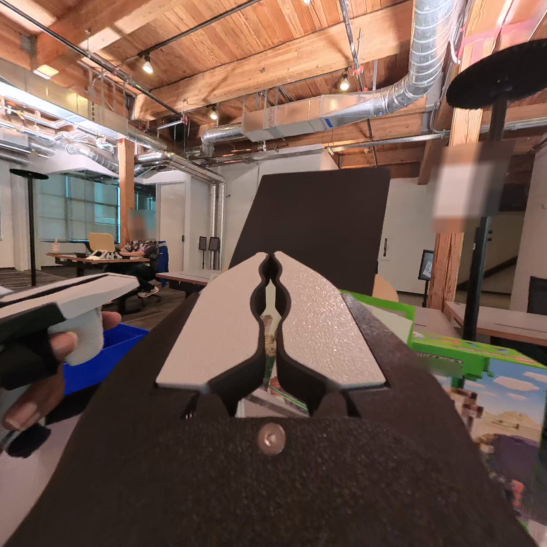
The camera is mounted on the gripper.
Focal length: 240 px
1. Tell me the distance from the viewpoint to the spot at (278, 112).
Approximately 309.1 centimeters.
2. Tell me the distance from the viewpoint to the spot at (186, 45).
Approximately 285.8 centimeters.
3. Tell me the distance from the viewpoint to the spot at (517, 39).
Approximately 182.8 centimeters.
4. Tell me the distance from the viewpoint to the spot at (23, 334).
Approximately 14.9 centimeters.
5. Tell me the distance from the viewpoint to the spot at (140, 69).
Approximately 329.7 centimeters.
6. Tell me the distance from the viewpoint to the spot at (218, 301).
Approximately 9.2 centimeters.
